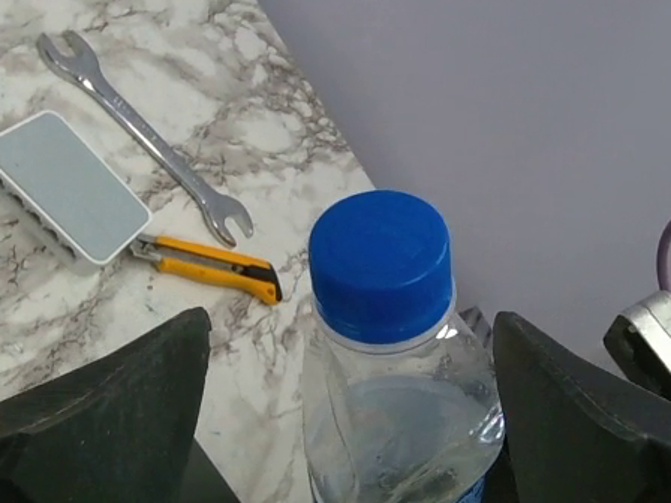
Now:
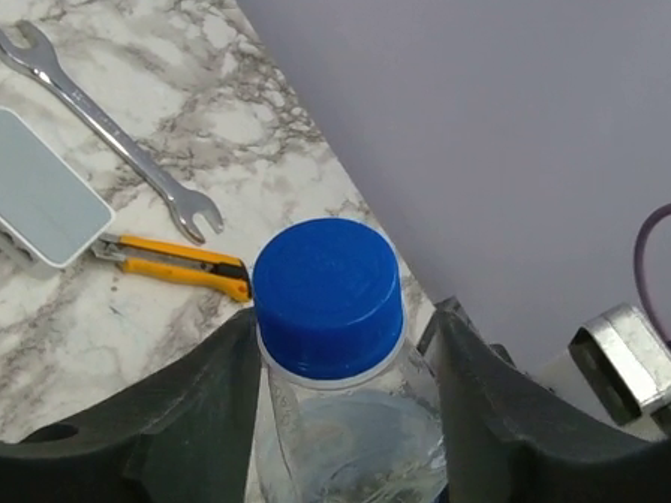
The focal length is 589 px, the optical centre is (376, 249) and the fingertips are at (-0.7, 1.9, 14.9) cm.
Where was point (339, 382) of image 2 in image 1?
[391, 346]
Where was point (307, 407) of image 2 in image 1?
[358, 376]
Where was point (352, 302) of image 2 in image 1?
[406, 264]
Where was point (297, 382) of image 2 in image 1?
[350, 347]
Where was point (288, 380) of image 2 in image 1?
[341, 345]
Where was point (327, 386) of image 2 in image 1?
[379, 351]
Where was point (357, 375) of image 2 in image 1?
[409, 339]
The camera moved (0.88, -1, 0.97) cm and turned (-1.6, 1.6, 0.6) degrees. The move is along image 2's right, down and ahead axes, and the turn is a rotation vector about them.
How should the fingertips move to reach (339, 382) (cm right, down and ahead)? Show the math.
Same point in image 1: (391, 346)
Lens distortion: small
With the camera's turn undone = (391, 346) rotated by (1.6, -1.6, -0.6) degrees = (375, 329)
Parallax in y = 329 - 382 = -53 px
Pixels from centre = 329 - 249 = 80 px
Depth = (focal length · move down - pixels from centre · move ahead) / parallax = (589 · (-1) - 80 · 0.97) / (-53) = (-589 - 77.6) / (-53) = -666.6 / (-53) = 12.6 cm
Right of the camera = (x - centre x) · depth / focal length = (339 - 376) · 12.6 / 589 = -0.8 cm
Down from the camera = (y - centre y) · depth / focal length = (382 - 249) · 12.6 / 589 = 2.8 cm
From the fingertips = (right, down, depth) - fingertips = (-0.8, 2.8, 12.6) - (-0.7, 1.9, 14.9) = (-0.1, 0.9, -2.3) cm
Is that point where the fingertips would close? maybe
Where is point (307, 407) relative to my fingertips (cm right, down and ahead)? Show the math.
Same point in image 1: (358, 376)
Lens distortion: small
With the camera's turn undone = (358, 376) rotated by (1.6, -1.6, -0.6) degrees = (343, 359)
Parallax in y = 359 - 407 = -48 px
Pixels from centre = 359 - 249 = 110 px
Depth = (focal length · move down - pixels from centre · move ahead) / parallax = (589 · (-1) - 110 · 0.97) / (-48) = (-589 - 106.7) / (-48) = -695.7 / (-48) = 14.5 cm
Right of the camera = (x - centre x) · depth / focal length = (307 - 376) · 14.5 / 589 = -1.7 cm
Down from the camera = (y - centre y) · depth / focal length = (407 - 249) · 14.5 / 589 = 3.9 cm
From the fingertips = (right, down, depth) - fingertips = (-1.7, 3.9, 14.5) - (-0.7, 1.9, 14.9) = (-1.0, 2.0, -0.4) cm
Is that point where the fingertips would close? yes
